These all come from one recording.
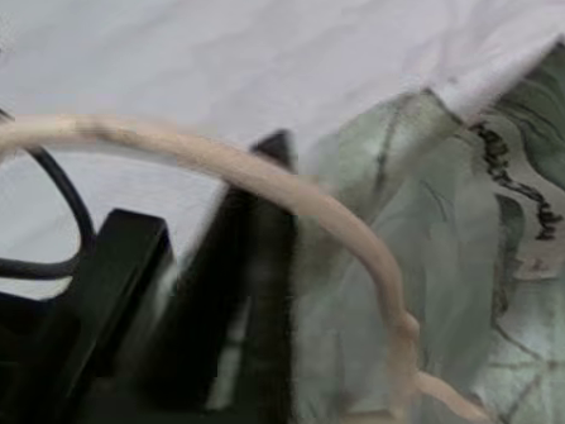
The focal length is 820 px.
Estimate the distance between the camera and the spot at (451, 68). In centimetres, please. 62.3 cm.
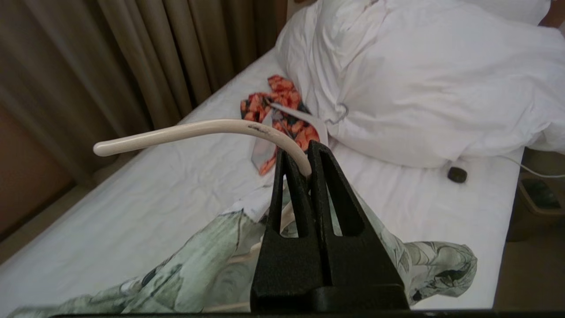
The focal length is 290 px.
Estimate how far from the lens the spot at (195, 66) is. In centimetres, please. 178.4 cm.
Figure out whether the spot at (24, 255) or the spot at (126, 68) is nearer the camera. The spot at (24, 255).
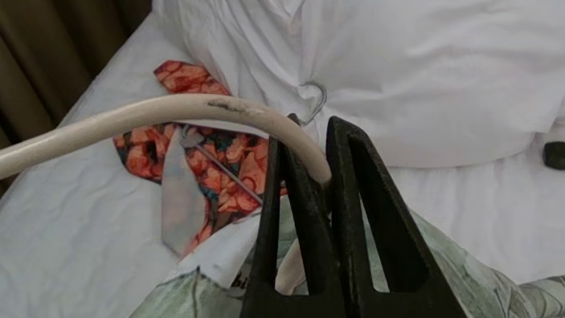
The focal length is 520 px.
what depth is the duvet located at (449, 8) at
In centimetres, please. 80.8 cm.
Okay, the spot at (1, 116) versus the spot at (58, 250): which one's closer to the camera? The spot at (58, 250).
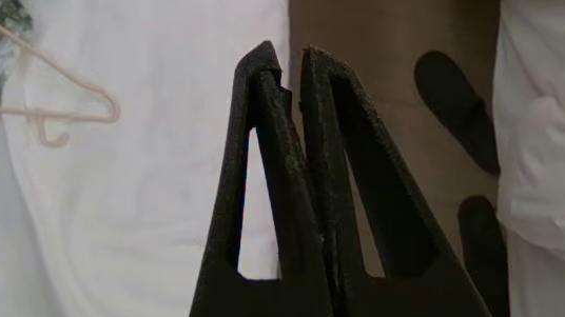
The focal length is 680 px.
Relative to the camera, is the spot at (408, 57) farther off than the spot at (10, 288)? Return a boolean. True
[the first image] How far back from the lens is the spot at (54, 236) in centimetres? 66.2 cm.
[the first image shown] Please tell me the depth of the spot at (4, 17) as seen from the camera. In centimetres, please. 82.2 cm.
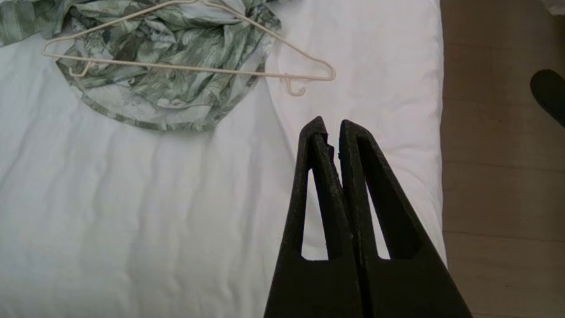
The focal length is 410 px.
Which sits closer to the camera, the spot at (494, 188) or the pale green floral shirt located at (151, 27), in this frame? The pale green floral shirt located at (151, 27).
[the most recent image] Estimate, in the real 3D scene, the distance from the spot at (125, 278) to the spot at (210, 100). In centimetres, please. 24.4 cm.
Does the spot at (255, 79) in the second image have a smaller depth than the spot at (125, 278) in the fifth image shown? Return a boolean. False
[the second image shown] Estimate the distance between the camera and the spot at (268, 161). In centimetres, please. 101.0 cm.
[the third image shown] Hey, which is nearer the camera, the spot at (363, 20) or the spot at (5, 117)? The spot at (363, 20).
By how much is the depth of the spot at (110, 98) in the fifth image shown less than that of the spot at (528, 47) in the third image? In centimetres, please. 23.0 cm.
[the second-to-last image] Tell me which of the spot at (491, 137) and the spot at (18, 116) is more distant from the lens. The spot at (491, 137).
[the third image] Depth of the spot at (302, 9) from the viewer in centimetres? 90.0 cm.
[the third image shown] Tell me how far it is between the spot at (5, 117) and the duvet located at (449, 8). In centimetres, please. 146.6 cm.
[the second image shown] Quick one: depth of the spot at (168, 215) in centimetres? 90.3 cm.
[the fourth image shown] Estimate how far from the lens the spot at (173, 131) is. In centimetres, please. 60.2 cm.
